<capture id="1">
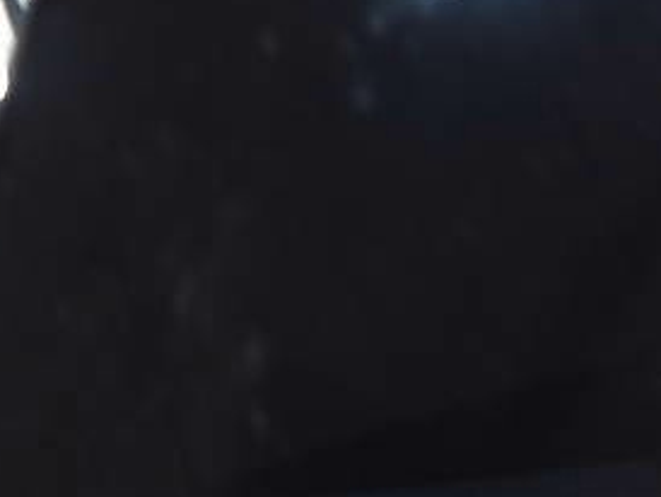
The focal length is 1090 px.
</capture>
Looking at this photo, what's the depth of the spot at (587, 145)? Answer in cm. 7.7
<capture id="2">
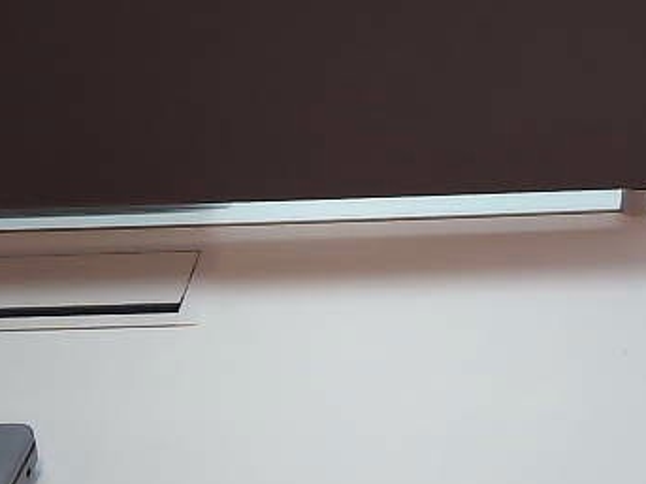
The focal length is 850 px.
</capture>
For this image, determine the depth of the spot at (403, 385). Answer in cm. 43.5
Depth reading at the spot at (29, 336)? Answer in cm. 50.1
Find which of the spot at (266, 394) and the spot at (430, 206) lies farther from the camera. spot at (430, 206)
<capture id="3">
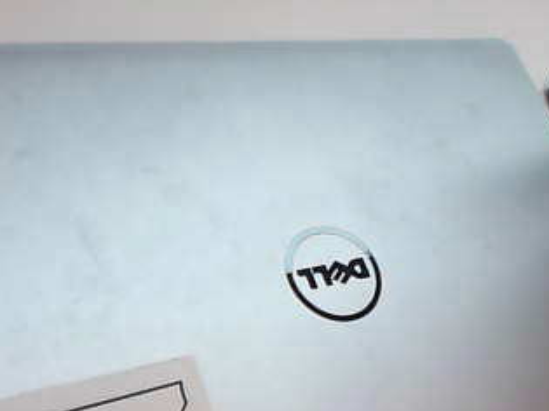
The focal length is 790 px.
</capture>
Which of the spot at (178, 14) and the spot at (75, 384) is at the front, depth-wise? spot at (75, 384)
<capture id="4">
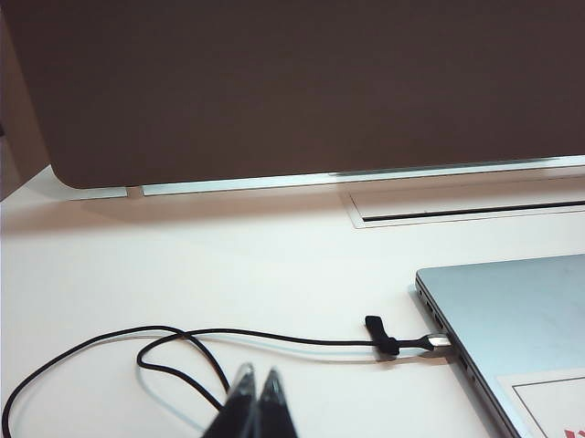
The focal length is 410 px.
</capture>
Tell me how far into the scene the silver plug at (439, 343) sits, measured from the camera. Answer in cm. 31.2
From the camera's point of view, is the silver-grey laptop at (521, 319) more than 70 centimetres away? No.
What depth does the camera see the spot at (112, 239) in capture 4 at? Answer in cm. 51.5
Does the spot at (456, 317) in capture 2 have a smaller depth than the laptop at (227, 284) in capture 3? No.
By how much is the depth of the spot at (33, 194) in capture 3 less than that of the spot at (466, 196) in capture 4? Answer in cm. 31.1
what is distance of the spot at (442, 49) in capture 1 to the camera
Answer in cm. 8.5
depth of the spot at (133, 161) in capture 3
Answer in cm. 29.9
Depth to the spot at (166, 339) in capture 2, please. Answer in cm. 49.1
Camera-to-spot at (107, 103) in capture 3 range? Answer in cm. 30.9
